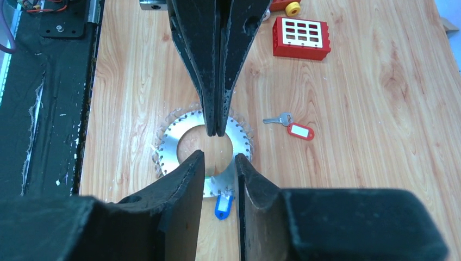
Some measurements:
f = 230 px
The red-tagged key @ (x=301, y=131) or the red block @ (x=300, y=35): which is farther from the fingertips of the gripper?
red block
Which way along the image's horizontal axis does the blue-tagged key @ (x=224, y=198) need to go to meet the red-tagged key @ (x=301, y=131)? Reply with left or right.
right
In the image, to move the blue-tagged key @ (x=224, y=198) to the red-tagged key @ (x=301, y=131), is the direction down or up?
up
